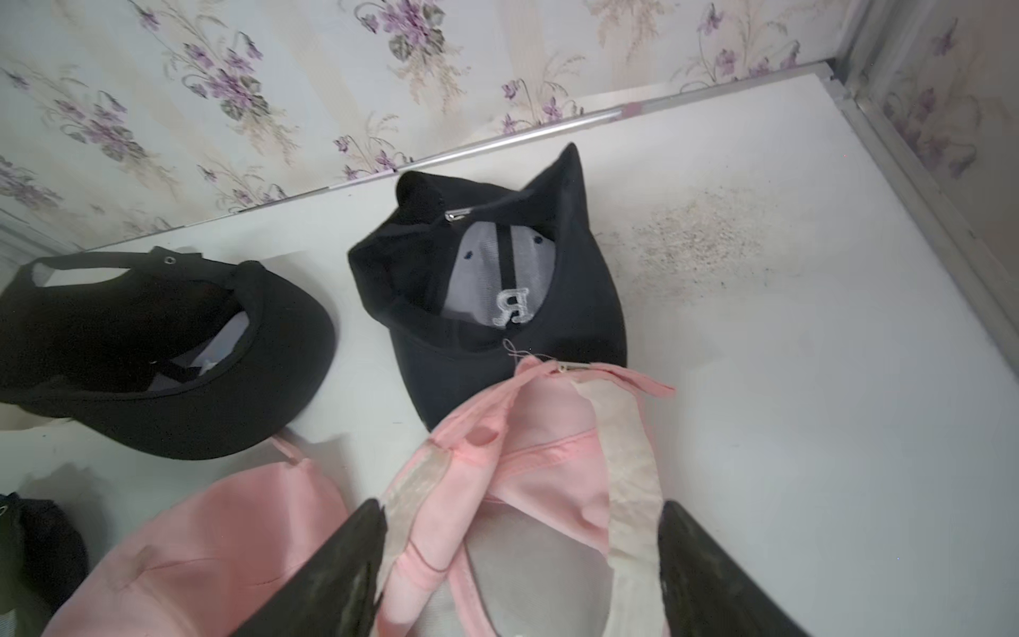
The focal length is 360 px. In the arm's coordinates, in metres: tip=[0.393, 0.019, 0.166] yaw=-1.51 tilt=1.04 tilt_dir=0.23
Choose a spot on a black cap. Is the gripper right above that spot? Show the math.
Black cap: at (454, 359)
Going straight down, the gripper lands at: (576, 538)
Offset right in the image ≈ -0.083 m
Offset up in the image ≈ 0.112 m
Image right, in the arm's axes = (cos(yaw), sin(yaw)) = (cos(-1.51), sin(-1.51)) = (0.061, -0.998)
Image up, in the arm's axes = (-sin(yaw), cos(yaw)) = (0.998, 0.061)
Move = offset right · image right + offset up · image up = -0.083 · (0.061, -0.998) + 0.112 · (0.998, 0.061) = (0.107, 0.090) m
Goal = tip + move = (0.393, 0.019) + (0.107, 0.090) = (0.500, 0.109) m
Length of the move = √(0.107² + 0.090²) = 0.140 m
Lined up (within 0.02 m)? 0.140 ≥ 0.02, so no
